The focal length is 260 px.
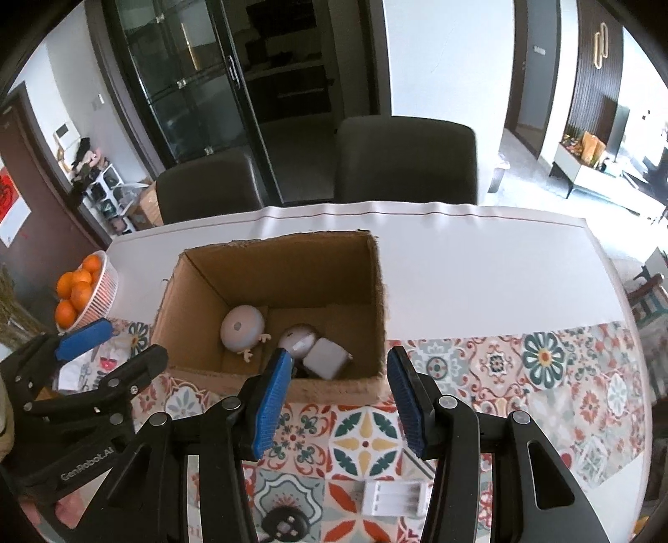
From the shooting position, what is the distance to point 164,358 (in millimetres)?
127

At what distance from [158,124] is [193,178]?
117.4 centimetres

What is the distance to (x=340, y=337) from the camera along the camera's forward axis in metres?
0.343

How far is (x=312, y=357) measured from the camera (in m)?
0.296

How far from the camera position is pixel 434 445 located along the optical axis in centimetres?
5.9

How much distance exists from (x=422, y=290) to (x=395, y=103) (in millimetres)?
1038

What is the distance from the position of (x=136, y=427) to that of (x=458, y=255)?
25.21 inches

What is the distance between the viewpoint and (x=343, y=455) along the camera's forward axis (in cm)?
26.5

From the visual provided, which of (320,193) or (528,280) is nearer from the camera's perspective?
(528,280)

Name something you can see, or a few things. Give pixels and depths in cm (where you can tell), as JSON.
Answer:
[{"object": "patterned mat", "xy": [542, 376], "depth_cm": 26.9}, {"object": "open cardboard box", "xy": [378, 284]}, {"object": "silver-white ball gadget", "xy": [297, 339], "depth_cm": 32.2}, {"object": "white power adapter", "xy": [327, 358], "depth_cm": 29.4}, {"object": "white battery holder", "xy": [395, 497], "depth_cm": 22.1}]

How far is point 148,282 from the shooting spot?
0.477 m

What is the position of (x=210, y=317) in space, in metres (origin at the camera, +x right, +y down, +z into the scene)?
(-0.179, 0.042, 0.328)

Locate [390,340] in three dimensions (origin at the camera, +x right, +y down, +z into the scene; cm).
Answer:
(7.2, 7.2, 34.2)

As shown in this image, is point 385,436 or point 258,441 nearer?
point 258,441

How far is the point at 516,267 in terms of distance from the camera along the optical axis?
376mm

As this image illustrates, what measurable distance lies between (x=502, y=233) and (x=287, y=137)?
2633mm

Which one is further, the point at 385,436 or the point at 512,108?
the point at 512,108

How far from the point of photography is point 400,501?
21.6 cm
